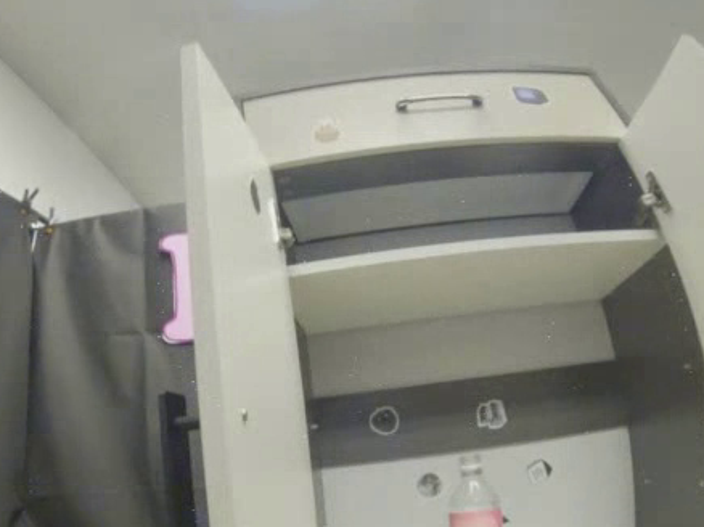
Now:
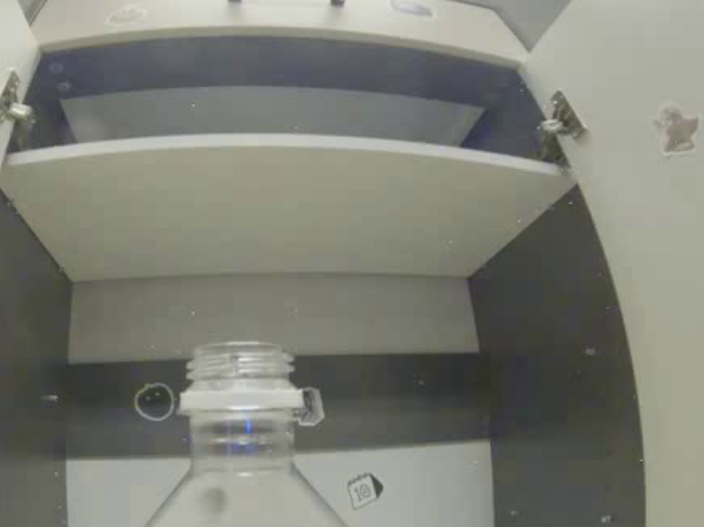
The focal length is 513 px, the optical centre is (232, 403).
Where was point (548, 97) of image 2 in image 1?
[644, 174]
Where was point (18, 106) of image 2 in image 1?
[283, 231]
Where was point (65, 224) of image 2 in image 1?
[314, 303]
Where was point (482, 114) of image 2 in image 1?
[593, 176]
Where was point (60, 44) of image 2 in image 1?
[284, 164]
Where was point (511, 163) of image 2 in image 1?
[621, 236]
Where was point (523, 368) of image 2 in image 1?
[643, 374]
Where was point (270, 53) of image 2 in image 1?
[438, 158]
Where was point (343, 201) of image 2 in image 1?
[509, 272]
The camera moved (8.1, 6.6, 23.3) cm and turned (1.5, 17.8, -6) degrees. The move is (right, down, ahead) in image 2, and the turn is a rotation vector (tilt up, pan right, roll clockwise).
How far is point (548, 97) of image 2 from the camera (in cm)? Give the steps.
Same point in image 1: (644, 174)
Lens distortion: too large to triangulate
Depth by eye ≈ 33.4 cm
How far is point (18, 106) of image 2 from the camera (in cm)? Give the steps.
Same point in image 1: (283, 231)
Lens distortion: too large to triangulate
Depth by eye ≈ 32.8 cm
